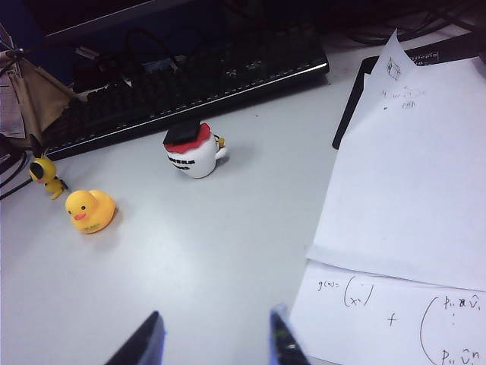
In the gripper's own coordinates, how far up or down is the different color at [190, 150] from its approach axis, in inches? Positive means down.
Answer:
2.9
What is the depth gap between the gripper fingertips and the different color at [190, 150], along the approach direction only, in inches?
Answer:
9.7
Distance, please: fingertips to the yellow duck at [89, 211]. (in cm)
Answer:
28.8
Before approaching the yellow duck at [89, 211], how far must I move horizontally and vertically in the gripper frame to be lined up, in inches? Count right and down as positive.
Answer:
(-6.0, 4.8)
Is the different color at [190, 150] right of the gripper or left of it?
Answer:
left
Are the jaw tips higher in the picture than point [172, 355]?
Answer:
yes
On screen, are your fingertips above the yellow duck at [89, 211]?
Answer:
no
